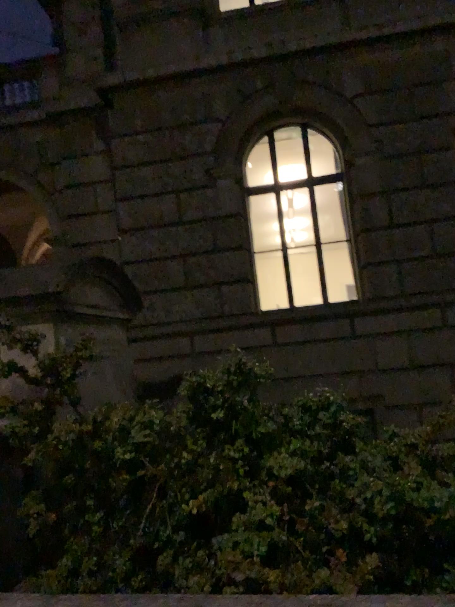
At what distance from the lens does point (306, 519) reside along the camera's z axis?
1426mm

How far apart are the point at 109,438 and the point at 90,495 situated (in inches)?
30.9

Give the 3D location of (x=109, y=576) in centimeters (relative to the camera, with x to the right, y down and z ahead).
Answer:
(-41, 98, 178)

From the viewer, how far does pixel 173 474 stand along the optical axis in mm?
1552

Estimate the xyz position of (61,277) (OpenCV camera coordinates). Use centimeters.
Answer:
(-123, -15, 380)

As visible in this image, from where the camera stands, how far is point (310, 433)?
5.81 feet

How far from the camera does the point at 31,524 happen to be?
2.44m

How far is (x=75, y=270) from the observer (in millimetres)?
4066

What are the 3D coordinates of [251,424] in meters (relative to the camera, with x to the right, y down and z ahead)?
(0.08, 0.41, 1.62)

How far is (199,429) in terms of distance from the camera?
5.47 ft

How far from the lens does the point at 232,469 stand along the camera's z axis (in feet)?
5.10

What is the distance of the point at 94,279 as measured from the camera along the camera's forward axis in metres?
4.33

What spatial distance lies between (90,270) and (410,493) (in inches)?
136

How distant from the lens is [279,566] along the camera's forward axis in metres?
1.31
